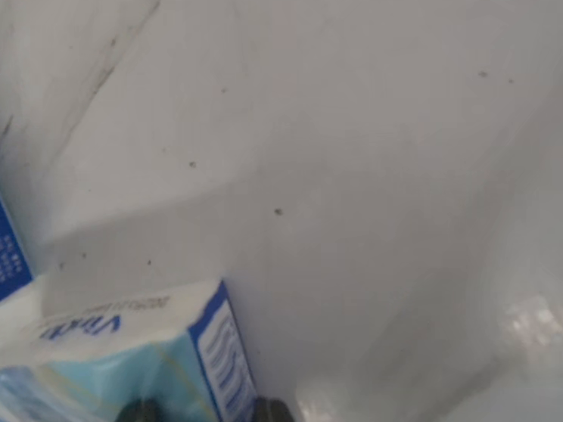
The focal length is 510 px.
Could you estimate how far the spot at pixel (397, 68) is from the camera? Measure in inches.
3.7 inches.
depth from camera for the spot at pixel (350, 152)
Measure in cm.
10.0 centimetres.
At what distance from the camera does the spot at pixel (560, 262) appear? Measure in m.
0.099 metres.
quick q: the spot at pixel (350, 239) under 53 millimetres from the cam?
No.
